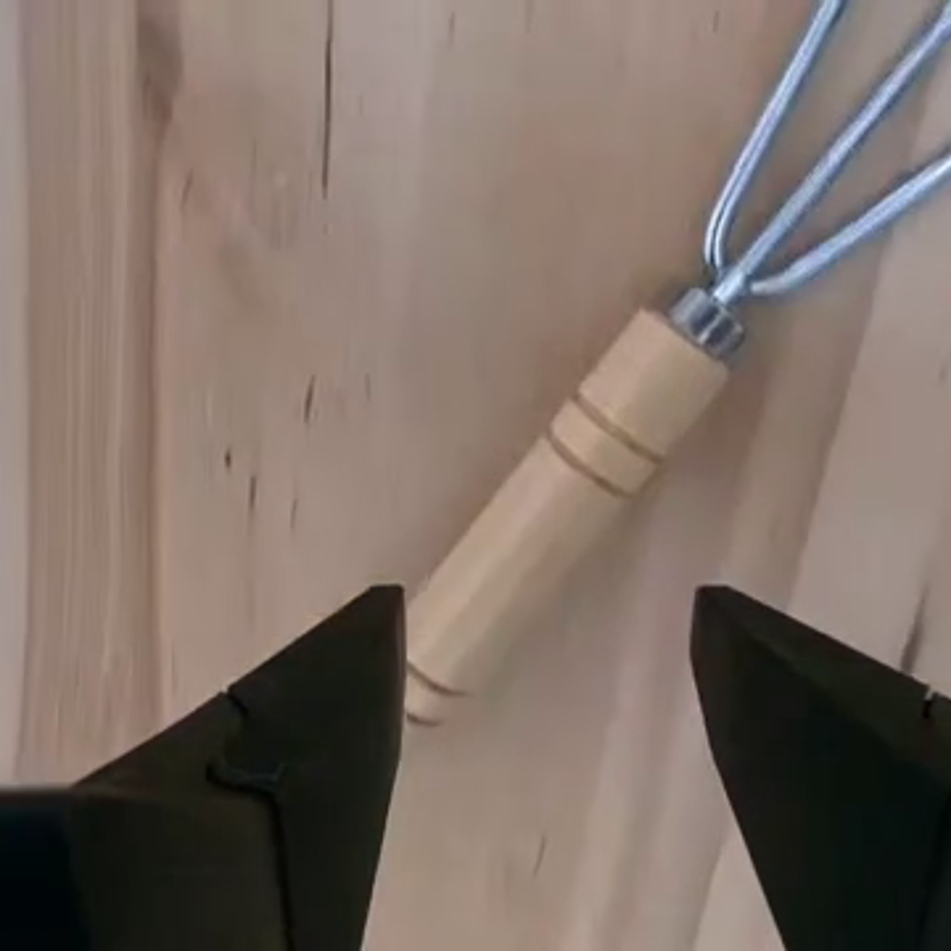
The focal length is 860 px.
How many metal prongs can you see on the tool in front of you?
Three
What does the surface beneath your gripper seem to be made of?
Wood
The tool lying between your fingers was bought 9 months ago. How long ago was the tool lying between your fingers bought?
9 months ago
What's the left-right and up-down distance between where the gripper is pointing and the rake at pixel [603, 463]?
9 mm to the right, then 15 mm up
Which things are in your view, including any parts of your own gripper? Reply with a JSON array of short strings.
["hand tool", "tabletop", "black gripper fingers"]
